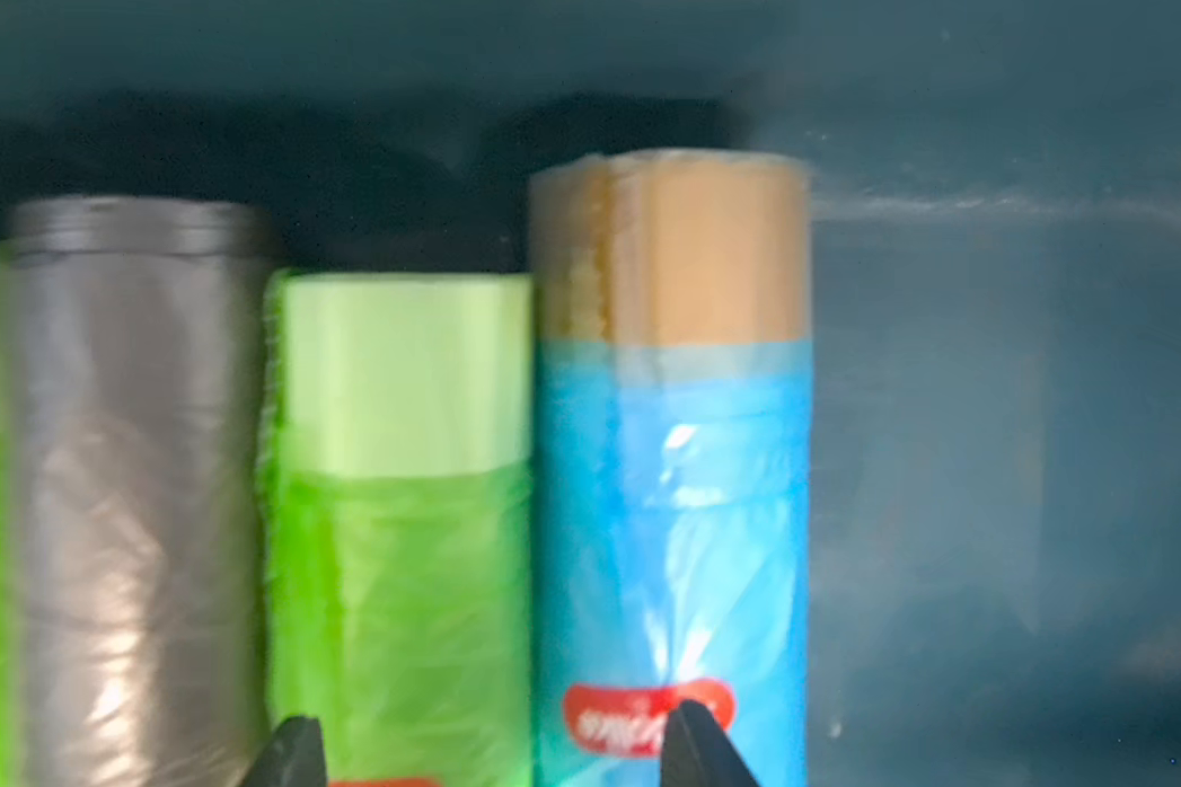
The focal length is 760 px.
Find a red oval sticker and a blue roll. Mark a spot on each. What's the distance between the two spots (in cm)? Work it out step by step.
Red oval sticker: at (614, 719), depth ≈ 10.7 cm
Blue roll: at (673, 433), depth ≈ 10.5 cm
Offset in the image plane ≈ 3.9 cm
Depth offset = 10.7 - 10.5 = 0.2 cm
Straight-line distance = sqrt(offset in the image plane^2 + depth offset^2) = sqrt(3.9^2 + 0.2^2) = 3.9 cm
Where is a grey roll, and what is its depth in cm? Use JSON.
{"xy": [140, 279], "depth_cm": 10.5}
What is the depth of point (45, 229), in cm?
10.6
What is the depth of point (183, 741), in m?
0.110
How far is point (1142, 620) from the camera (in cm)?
15.6
